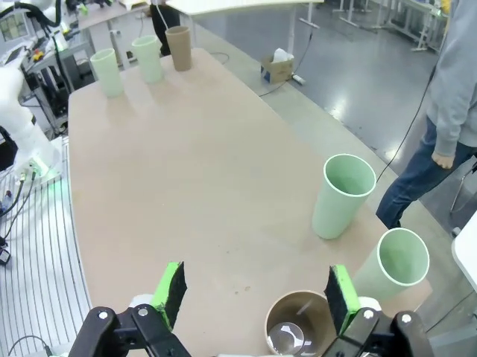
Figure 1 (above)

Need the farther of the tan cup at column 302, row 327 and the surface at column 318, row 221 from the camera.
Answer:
surface at column 318, row 221
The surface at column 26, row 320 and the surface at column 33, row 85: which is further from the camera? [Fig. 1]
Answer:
surface at column 33, row 85
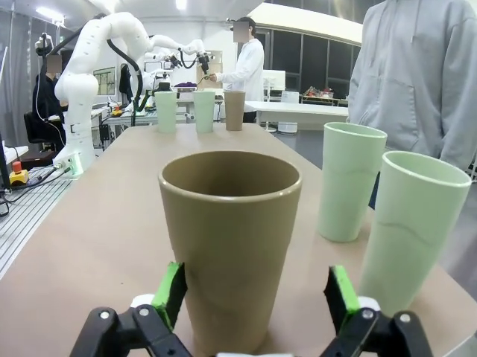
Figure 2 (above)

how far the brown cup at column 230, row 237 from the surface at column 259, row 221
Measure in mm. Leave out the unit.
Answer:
14
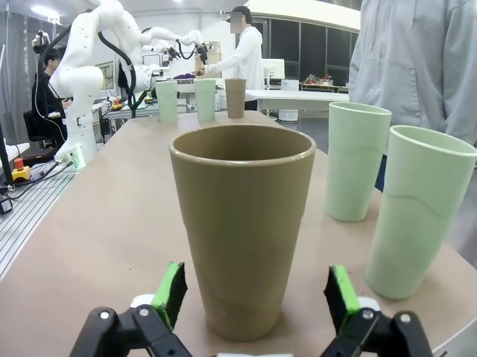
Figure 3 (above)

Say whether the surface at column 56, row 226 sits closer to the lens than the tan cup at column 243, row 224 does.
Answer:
No
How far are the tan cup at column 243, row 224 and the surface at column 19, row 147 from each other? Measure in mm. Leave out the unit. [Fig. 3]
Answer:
1391
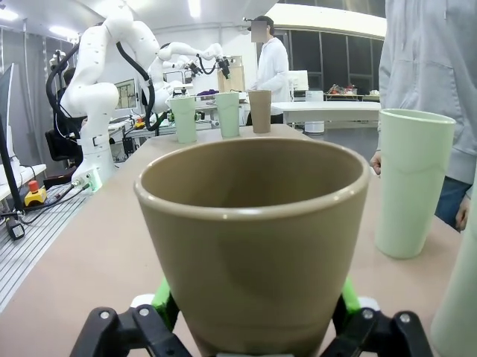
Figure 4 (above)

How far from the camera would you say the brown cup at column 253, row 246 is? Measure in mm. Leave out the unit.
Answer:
64
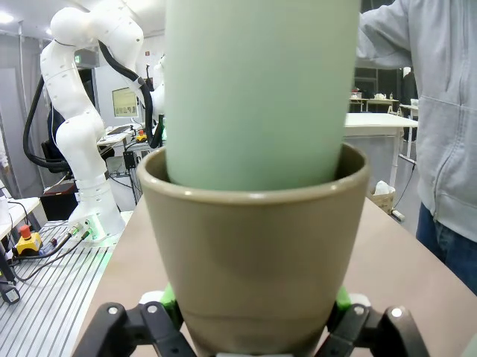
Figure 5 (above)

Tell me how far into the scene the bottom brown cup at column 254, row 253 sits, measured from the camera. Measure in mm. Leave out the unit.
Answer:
68
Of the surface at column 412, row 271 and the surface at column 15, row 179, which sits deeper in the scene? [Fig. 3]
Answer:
surface at column 15, row 179
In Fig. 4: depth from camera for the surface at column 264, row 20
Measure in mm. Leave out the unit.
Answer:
1990
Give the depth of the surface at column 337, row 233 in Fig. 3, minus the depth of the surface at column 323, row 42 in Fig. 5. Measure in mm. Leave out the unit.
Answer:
230
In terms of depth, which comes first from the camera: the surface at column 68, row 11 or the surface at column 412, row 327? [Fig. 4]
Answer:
surface at column 412, row 327
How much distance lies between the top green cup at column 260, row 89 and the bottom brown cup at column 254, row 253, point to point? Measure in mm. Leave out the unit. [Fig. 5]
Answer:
41
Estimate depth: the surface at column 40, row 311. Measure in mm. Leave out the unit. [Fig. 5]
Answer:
539
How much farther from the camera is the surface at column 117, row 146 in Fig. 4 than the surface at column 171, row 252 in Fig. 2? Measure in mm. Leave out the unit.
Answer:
2323
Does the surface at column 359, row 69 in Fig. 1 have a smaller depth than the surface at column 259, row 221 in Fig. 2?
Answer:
No
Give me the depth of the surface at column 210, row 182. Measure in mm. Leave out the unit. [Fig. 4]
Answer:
124
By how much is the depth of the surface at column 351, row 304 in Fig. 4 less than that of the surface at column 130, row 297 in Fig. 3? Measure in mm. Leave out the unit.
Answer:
147
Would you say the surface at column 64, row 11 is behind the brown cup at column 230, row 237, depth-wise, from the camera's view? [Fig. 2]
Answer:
Yes
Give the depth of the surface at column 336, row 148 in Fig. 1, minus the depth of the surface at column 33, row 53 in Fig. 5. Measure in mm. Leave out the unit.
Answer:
-1037
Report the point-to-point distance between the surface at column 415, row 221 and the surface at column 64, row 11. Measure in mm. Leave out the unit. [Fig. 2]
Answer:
5188
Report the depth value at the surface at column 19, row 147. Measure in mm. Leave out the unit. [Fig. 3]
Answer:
1032
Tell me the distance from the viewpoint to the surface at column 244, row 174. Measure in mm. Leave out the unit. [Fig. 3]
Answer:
120
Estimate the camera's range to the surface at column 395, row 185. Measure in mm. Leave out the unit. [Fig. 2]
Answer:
165
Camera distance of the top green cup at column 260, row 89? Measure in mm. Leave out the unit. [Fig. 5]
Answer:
64
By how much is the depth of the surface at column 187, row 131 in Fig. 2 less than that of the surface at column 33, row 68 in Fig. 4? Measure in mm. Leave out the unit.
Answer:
1904
